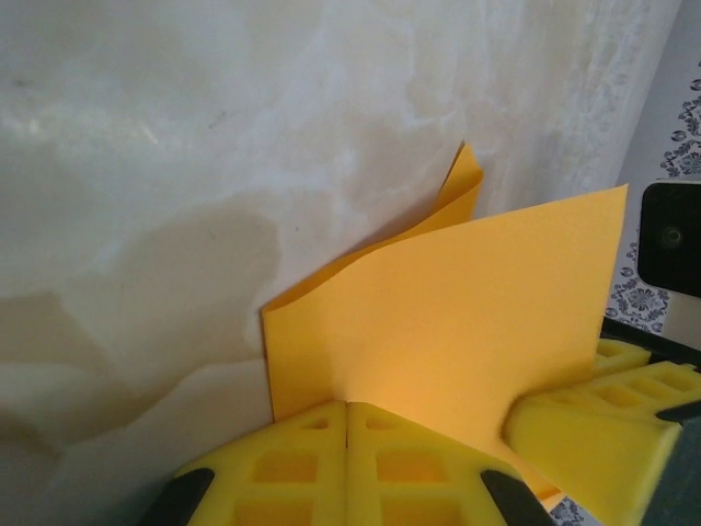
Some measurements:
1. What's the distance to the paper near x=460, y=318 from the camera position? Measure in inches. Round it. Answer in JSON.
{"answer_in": 4}
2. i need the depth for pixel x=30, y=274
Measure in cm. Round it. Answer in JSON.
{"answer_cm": 4}
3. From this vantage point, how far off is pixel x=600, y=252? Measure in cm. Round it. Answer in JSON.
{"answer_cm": 11}
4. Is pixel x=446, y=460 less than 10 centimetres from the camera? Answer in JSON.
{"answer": true}
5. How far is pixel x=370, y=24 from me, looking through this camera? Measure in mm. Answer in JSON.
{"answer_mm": 68}
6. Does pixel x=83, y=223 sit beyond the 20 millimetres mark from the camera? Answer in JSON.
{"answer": true}
